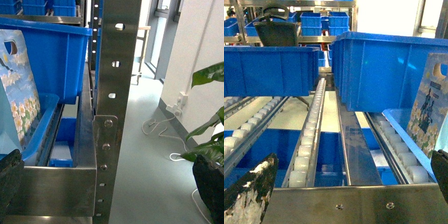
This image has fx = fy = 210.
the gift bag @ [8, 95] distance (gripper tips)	186 mm.
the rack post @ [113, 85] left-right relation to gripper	Right.
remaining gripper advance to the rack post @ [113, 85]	204 mm.
